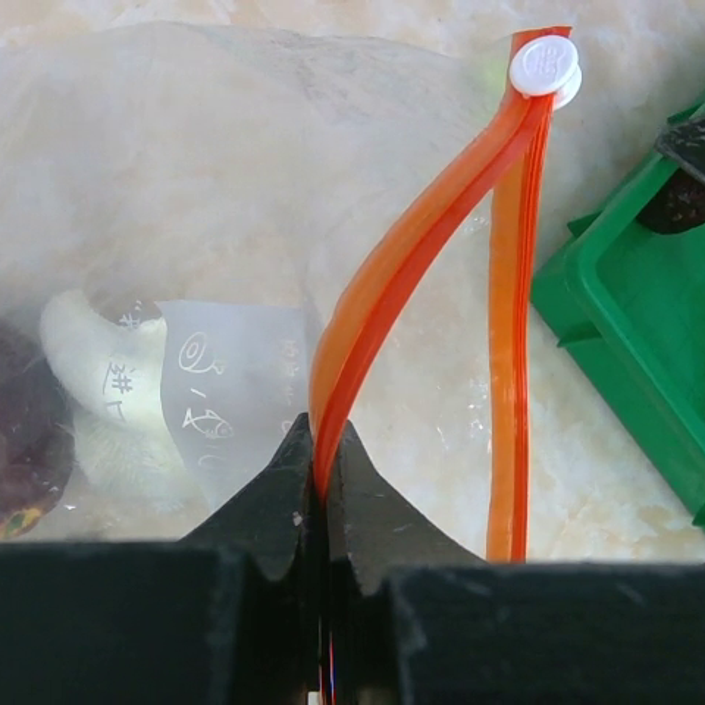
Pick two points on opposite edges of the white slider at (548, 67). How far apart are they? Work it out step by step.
Physical size ≈ 1.6 cm
Endpoints: (516, 55), (581, 80)
Apparent size = √((581 − 516)² + (80 − 55)²) = 70 px
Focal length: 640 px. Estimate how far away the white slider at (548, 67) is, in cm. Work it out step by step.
Distance = focal length × physical size / apparent size = 640 × 1.6 / 70 = 14.6 cm
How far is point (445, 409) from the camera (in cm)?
35.0
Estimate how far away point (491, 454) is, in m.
0.36
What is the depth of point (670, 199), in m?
0.39
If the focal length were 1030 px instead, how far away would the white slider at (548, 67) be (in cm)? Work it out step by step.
Distance = focal length × physical size / apparent size = 1030 × 1.6 / 70 = 23.5 cm
